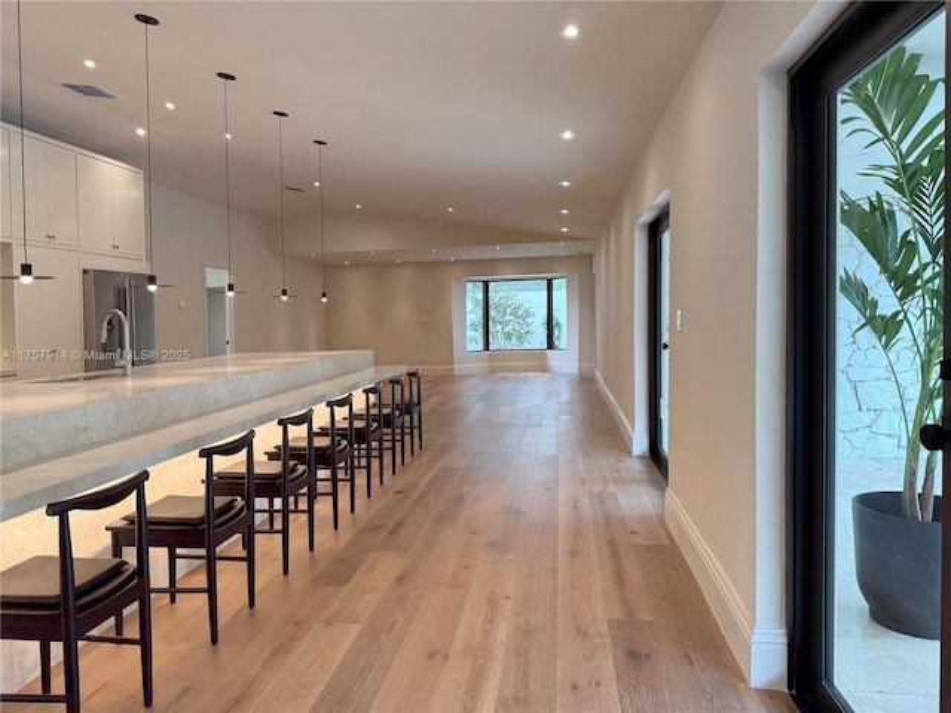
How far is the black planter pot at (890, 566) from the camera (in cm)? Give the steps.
Edge pixels: (897, 491), (897, 633)
True size ≈ 38.7 cm
Size in the image = 633 − 491 = 142 px
Focal length ≈ 620 px
Depth = focal length × true size / size in the image = 620 × 38.7 / 142 = 169.0 cm
